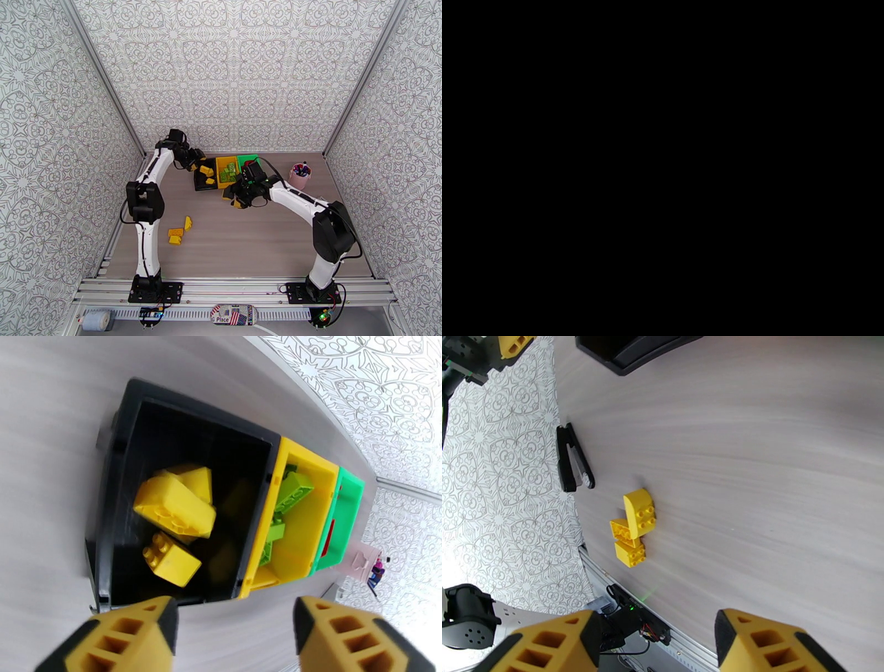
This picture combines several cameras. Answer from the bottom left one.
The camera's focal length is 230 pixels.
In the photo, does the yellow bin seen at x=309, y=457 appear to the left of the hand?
no
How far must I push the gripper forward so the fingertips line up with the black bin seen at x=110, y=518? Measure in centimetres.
3.2 centimetres.
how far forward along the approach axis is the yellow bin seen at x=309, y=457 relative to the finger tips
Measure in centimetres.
Roughly 13.6 centimetres ahead of the tips.
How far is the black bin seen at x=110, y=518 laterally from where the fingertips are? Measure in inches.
Roughly 2.4 inches to the left for the black bin seen at x=110, y=518.
